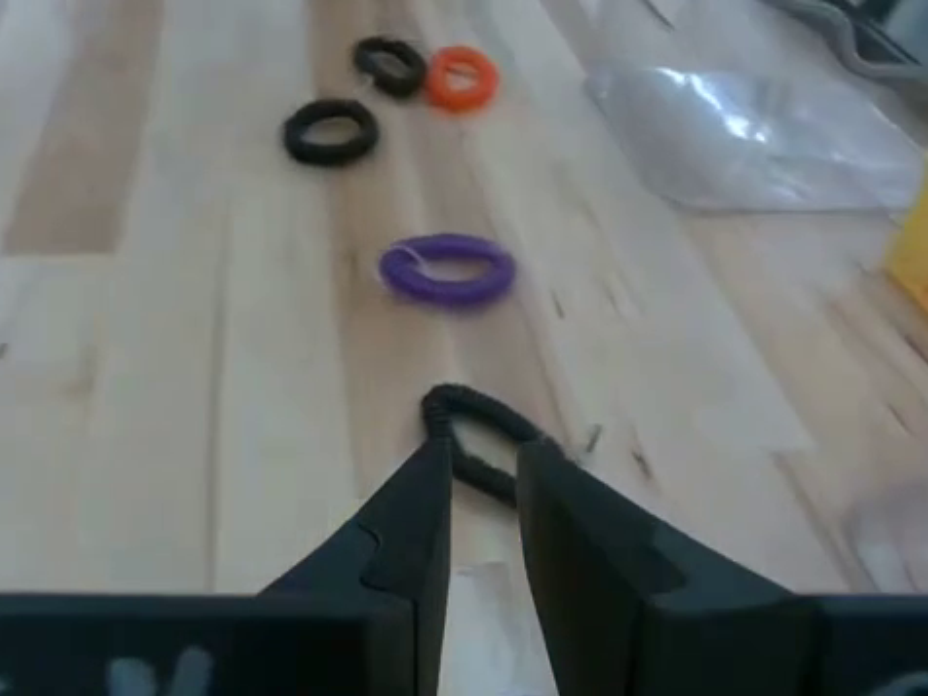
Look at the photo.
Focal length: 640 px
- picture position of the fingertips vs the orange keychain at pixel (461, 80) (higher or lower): lower
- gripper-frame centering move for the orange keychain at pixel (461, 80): right: 0.9 cm; up: 7.7 cm
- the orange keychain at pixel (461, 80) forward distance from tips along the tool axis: 31.5 cm
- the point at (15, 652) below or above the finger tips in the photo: below
